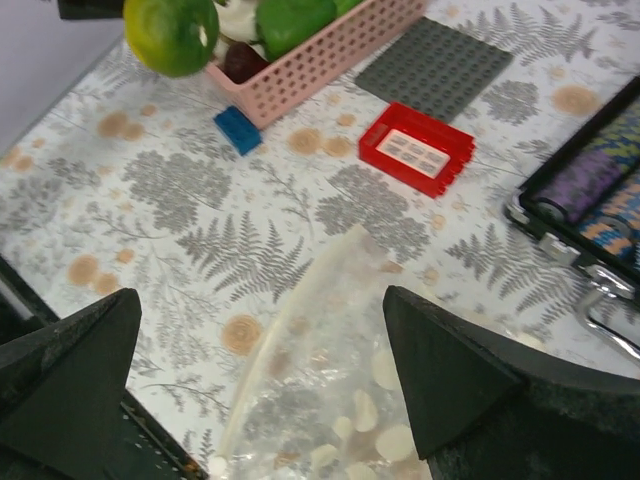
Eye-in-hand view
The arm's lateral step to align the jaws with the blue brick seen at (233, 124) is 0.036 m to the left.
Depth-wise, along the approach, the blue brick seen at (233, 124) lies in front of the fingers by 0.367 m.
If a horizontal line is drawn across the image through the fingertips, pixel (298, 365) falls below it.
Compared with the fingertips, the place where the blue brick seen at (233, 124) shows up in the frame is higher.
